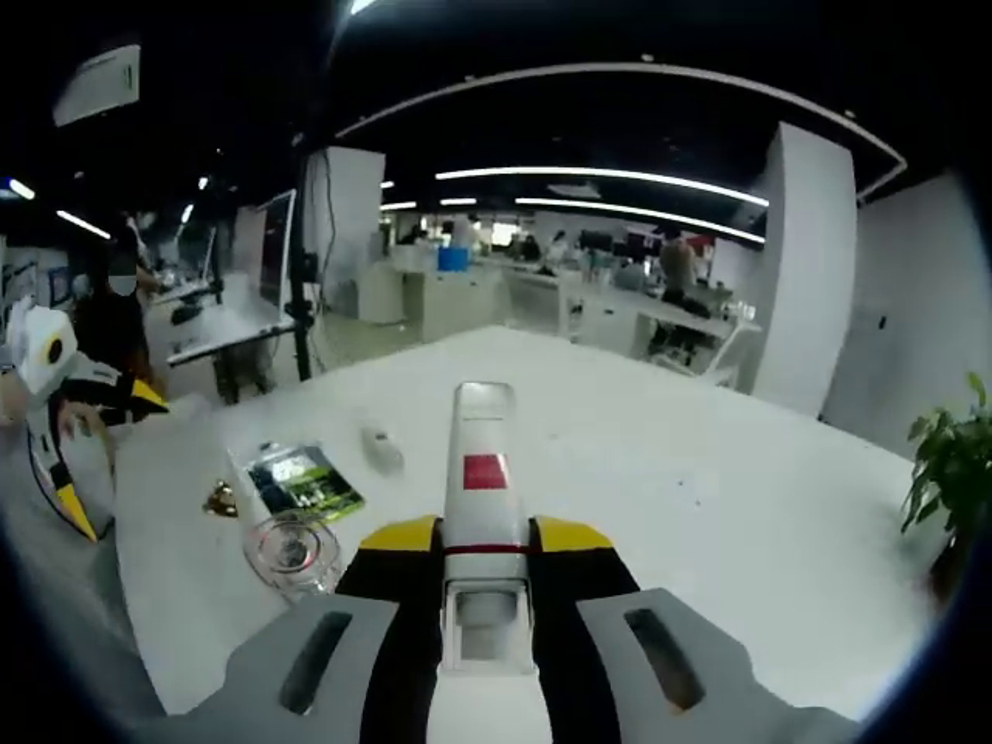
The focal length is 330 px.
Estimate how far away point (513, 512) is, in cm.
10.3
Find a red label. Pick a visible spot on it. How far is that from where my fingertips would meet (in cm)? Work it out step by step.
Where the fingertips would meet: pixel (517, 508), depth: about 12.8 cm
Red label: pixel (481, 467), depth: about 11.8 cm
Ahead = object depth - fingertip depth = 11.8 - 12.8 = -1.0 cm
Right of the fingertips: about -1.4 cm
Down from the fingertips: about -2.1 cm
Straight-line distance = sqrt(ahead^2 + right^2 + down^2) = sqrt((-1.0)^2 + (-1.4)^2 + (-2.1)^2) = 2.7 cm
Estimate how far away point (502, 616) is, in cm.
7.7
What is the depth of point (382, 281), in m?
3.493
